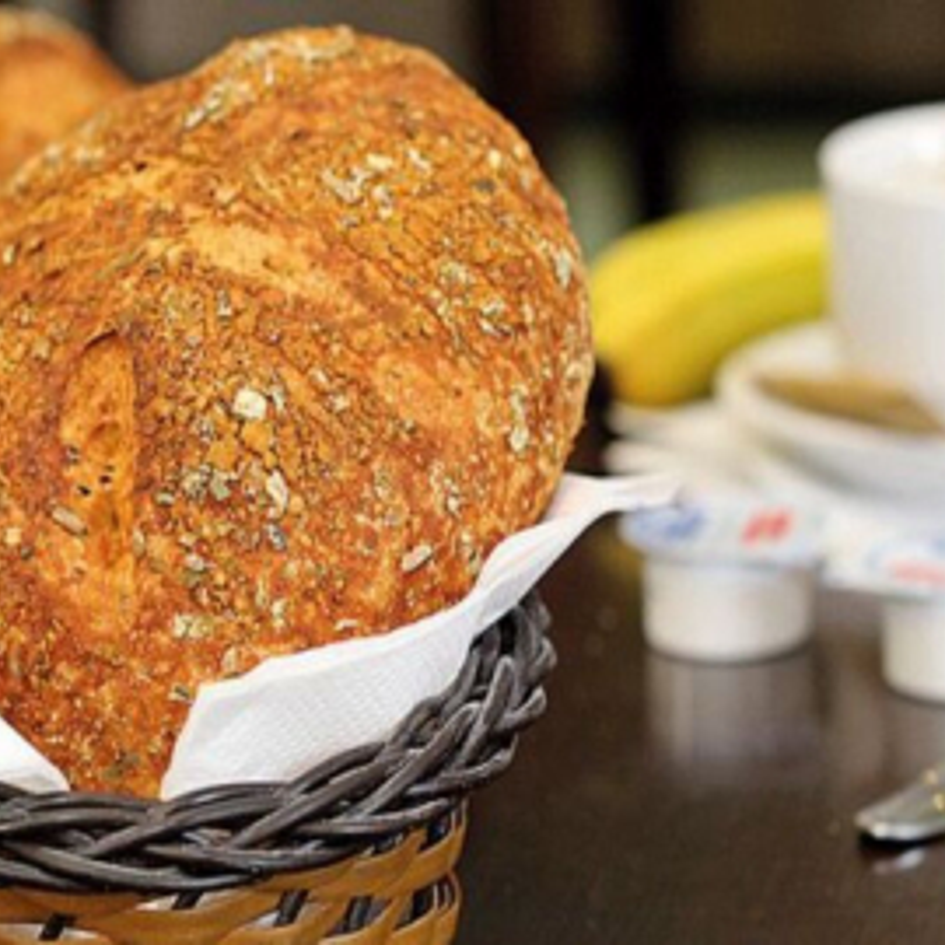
Quick one: depth of the round artisan bread seen at (x=208, y=393)? Answer in a sentence.
The camera's distance to the round artisan bread seen at (x=208, y=393) comes out to 855 millimetres.
How much jaw opening does the ripe banana seen at (x=705, y=292) require? Answer in a sentence.
The ripe banana seen at (x=705, y=292) is roughly 38 millimetres across.
How far from the camera would you say the ripe banana seen at (x=705, y=292) is? Answer in a sentence.
From the lens, the ripe banana seen at (x=705, y=292) is about 1215 millimetres away.
What's the length of the vector from the white paper napkin seen at (x=376, y=666) to the round artisan bread seen at (x=208, y=393)? Reply in plain English.
Straight-line distance, the white paper napkin seen at (x=376, y=666) to the round artisan bread seen at (x=208, y=393): 64 millimetres.
